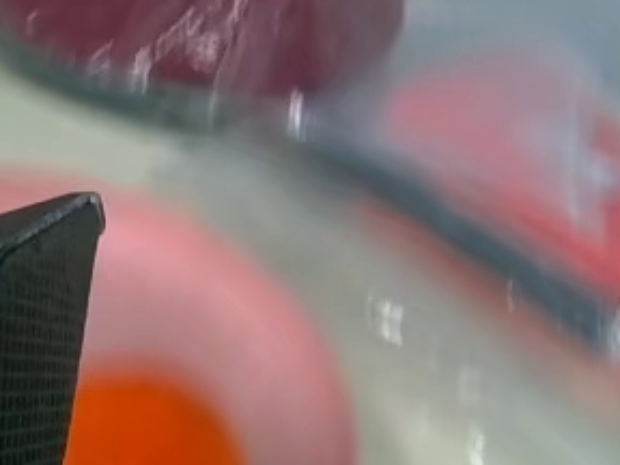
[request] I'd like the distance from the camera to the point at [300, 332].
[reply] 30.7cm
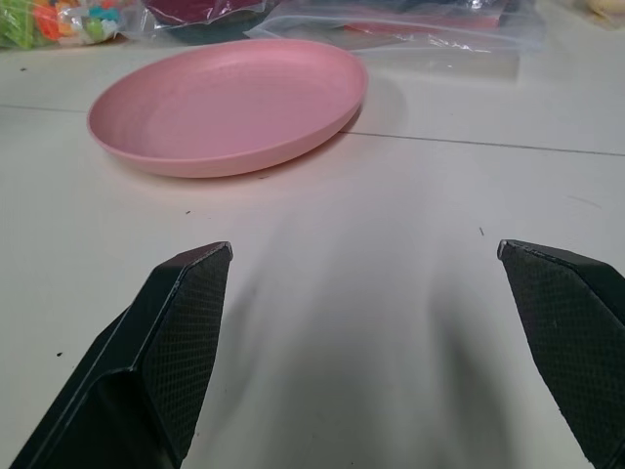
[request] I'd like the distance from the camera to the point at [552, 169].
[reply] 22.6cm
